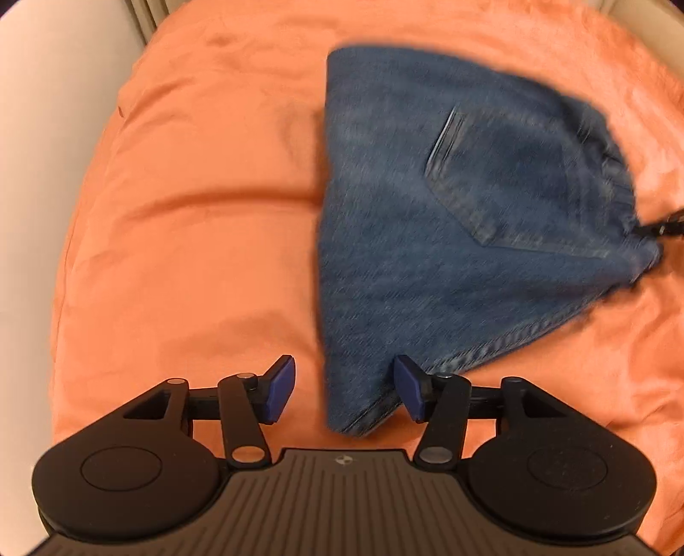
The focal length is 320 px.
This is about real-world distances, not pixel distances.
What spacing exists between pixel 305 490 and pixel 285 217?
20.4 centimetres

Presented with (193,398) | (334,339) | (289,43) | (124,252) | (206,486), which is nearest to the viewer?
(206,486)

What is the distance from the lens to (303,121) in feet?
0.876

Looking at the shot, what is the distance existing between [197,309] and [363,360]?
12.1cm

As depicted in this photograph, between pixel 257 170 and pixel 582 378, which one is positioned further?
pixel 257 170

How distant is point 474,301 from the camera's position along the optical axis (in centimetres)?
17.8

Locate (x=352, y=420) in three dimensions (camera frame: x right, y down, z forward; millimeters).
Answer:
(4, 67, 159)

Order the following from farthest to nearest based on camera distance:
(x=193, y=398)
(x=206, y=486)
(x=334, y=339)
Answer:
(x=334, y=339) > (x=193, y=398) > (x=206, y=486)

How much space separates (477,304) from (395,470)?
0.140 metres

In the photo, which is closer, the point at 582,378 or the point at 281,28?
the point at 582,378

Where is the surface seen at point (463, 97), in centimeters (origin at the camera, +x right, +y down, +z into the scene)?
(9.3, -15.2, 20.9)

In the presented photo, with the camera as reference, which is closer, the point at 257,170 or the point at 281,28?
the point at 257,170

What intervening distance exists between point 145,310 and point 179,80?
30.1 centimetres

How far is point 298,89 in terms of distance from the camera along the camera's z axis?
0.296 meters

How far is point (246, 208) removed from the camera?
0.770ft

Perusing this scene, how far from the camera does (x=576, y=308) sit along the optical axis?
18.4 centimetres

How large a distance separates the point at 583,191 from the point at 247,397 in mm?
279

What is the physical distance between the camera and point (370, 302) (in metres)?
0.173

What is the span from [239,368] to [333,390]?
6.9 centimetres

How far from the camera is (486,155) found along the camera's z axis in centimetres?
20.1

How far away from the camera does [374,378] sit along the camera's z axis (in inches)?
6.45

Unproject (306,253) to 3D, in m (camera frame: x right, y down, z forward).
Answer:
(-0.025, -0.025, 0.216)

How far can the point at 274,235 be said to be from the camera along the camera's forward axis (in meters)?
0.225
